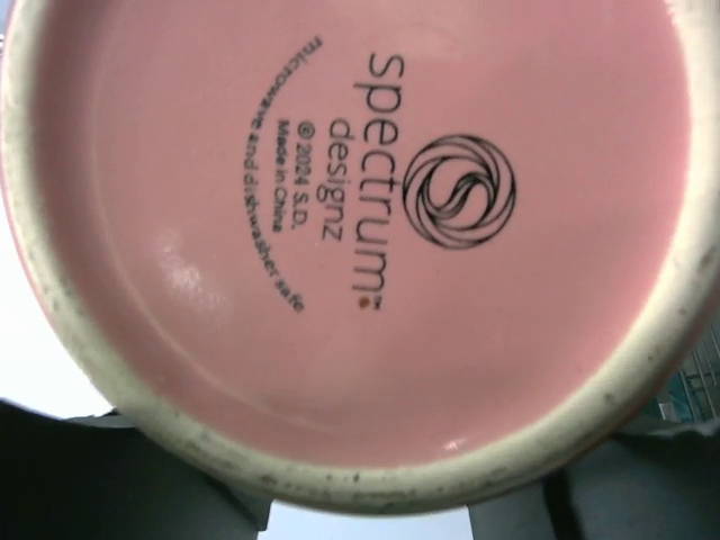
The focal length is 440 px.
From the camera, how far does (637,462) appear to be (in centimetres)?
4.2

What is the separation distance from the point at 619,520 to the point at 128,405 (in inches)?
2.33

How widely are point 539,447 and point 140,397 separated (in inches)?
1.97

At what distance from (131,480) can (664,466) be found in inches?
2.39

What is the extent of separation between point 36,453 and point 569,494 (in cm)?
6.2

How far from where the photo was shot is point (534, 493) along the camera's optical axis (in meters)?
0.062

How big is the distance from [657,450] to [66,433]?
0.057 meters

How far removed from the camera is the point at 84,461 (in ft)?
0.162

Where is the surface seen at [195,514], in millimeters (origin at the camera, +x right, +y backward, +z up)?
(-29, -74, -41)

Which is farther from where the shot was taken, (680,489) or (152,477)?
(152,477)

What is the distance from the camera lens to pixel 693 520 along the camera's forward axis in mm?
36

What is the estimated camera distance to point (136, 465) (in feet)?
0.180

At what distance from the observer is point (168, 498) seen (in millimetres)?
65

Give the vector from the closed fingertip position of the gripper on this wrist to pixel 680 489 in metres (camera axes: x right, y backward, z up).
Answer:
(0.026, 0.112, 0.001)

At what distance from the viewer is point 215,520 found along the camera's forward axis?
0.265ft

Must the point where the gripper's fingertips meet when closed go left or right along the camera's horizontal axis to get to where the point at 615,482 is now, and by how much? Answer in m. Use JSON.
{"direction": "right", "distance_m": 0.026}

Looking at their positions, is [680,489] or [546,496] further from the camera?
[546,496]

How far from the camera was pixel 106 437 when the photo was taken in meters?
0.049

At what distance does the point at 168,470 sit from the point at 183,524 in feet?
0.055

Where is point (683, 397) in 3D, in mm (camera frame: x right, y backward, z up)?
(292, -399, -117)

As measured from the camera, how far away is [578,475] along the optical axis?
53 mm

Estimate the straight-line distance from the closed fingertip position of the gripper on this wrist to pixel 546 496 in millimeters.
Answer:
93

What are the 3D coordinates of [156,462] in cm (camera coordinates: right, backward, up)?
(-2.8, -5.9, -2.6)
